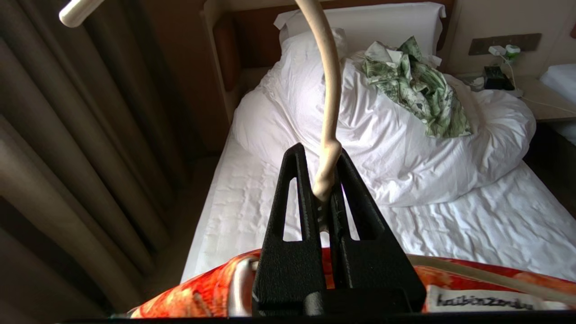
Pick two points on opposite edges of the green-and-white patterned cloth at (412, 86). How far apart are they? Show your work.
Physical size ≈ 41.6 cm
Edge pixels: (378, 42), (451, 137)
Size in pixels = √((451 − 378)² + (137 − 42)²) = 120 px
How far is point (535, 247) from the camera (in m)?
0.79
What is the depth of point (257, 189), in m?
1.11
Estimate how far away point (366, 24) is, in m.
1.28
